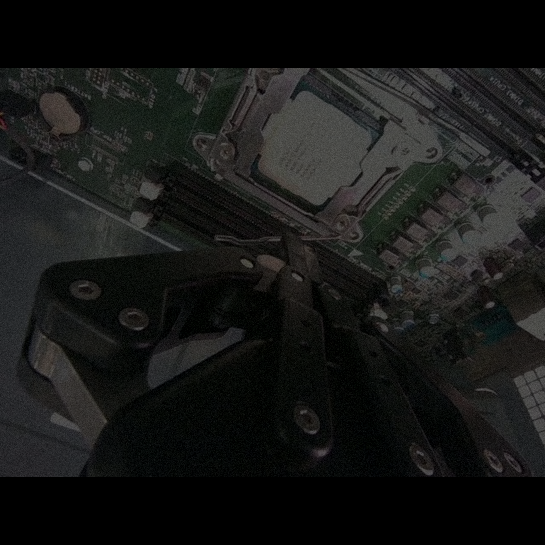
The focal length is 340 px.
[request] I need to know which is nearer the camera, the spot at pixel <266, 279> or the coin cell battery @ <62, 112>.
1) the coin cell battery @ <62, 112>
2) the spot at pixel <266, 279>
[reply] 2) the spot at pixel <266, 279>
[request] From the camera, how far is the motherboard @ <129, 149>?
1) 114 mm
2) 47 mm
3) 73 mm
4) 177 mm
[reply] 4) 177 mm
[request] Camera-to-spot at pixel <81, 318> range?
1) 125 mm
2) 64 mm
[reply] 2) 64 mm
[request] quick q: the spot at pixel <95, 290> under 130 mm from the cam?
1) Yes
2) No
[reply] 1) Yes
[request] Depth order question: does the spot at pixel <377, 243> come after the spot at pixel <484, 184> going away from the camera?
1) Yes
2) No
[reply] 1) Yes
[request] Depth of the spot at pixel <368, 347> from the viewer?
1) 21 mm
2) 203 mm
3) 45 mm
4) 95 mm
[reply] 4) 95 mm
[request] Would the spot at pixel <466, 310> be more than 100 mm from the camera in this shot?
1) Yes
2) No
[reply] 1) Yes
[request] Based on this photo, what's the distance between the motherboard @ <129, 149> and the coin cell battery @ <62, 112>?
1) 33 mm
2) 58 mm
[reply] 1) 33 mm
